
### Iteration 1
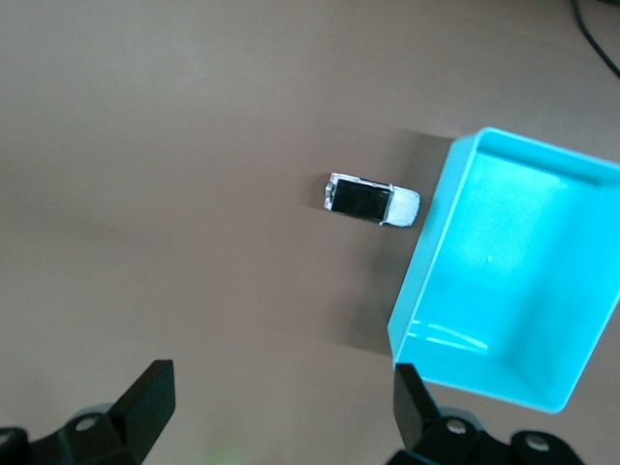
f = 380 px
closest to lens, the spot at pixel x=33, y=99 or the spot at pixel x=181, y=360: spot at pixel x=33, y=99
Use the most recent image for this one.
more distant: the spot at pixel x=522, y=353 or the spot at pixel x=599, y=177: spot at pixel x=522, y=353
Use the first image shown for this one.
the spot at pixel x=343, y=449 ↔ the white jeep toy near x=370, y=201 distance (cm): 43

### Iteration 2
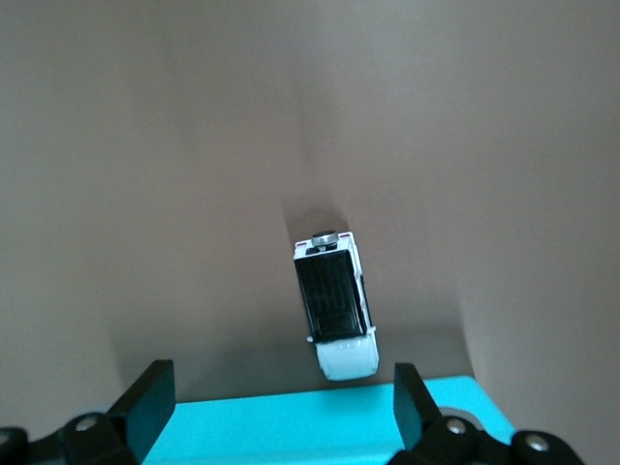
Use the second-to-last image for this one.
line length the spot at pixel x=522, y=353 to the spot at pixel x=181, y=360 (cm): 53
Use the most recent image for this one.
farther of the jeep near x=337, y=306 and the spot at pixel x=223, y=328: spot at pixel x=223, y=328
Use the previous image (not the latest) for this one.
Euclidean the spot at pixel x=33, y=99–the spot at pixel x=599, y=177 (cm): 76
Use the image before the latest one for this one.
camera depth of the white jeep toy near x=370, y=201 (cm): 50
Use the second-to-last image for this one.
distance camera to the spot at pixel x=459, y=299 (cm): 57
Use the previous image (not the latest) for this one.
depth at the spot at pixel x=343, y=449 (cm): 63
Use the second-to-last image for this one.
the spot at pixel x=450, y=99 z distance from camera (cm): 51
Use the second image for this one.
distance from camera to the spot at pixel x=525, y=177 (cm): 30
